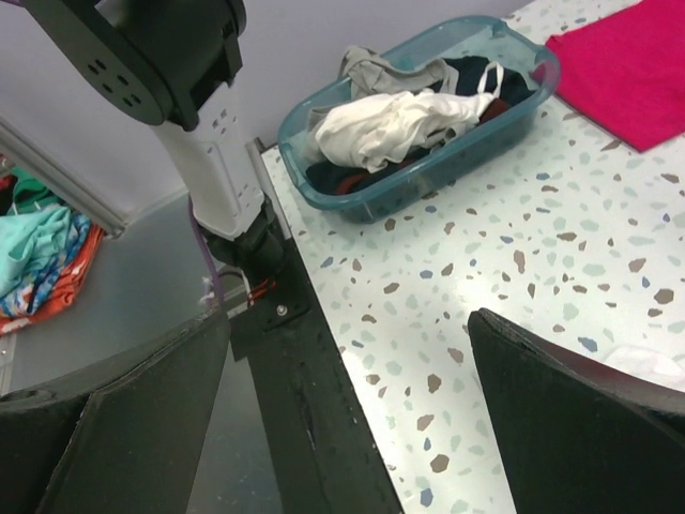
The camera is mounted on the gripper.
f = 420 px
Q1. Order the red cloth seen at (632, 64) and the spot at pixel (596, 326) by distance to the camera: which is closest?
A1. It's the spot at pixel (596, 326).

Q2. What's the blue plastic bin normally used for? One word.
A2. Storage

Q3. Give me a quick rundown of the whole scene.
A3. A robot workspace with a white speckled terrazzo-style tabletop, where a translucent blue bin of mixed clothes sits near a bright pinkish-red cloth. Part of a black and white robot arm stands at the table's edge, and more colourful fabric is piled off to the left. Two dark gripper fingers show in the foreground.

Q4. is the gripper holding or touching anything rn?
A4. No, the gripper fingers are open with nothing between them.

